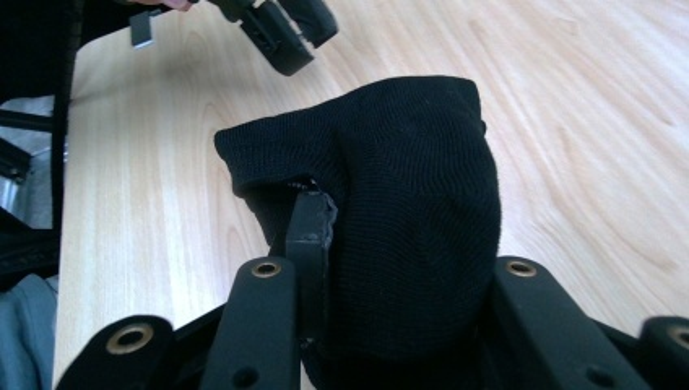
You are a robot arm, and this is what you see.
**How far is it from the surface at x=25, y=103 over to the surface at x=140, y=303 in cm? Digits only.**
131.9

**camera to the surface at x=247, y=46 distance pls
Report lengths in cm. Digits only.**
31.2

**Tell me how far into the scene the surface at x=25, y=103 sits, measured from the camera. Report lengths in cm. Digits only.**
112.5

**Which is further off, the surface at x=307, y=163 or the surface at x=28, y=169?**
surface at x=28, y=169

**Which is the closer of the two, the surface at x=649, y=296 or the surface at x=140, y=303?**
surface at x=649, y=296

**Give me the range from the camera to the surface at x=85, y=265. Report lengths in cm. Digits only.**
24.3

